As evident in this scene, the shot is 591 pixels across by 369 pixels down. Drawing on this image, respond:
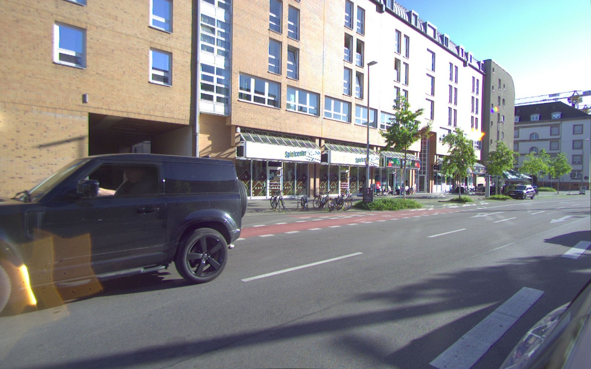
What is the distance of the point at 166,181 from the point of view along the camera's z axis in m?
4.69

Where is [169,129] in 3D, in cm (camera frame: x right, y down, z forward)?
(-791, -324, 1982)

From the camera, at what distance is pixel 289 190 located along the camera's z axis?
75.6ft

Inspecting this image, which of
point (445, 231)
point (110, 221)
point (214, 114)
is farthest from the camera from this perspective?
point (214, 114)

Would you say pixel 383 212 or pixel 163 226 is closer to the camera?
pixel 163 226

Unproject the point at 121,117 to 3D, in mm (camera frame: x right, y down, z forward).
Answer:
(-8871, -3175, 15919)

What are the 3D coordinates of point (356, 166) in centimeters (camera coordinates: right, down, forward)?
(603, -133, 2838)

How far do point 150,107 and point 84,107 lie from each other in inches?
114

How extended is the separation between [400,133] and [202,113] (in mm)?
13091

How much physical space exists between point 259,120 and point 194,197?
1600cm

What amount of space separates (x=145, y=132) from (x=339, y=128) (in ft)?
48.1

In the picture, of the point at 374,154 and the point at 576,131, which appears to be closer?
the point at 374,154

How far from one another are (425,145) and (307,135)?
2010 centimetres

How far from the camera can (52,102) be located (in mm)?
13228

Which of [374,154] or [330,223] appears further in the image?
[374,154]

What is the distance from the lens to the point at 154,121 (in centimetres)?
1687

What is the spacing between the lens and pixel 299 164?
25.8 meters

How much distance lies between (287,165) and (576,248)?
1762 centimetres

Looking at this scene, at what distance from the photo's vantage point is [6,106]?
12.3m

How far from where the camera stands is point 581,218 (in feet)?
44.5

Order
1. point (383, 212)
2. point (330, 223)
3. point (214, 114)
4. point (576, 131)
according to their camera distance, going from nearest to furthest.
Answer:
point (330, 223)
point (383, 212)
point (214, 114)
point (576, 131)

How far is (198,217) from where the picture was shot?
14.9 feet

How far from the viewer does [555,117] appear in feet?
223
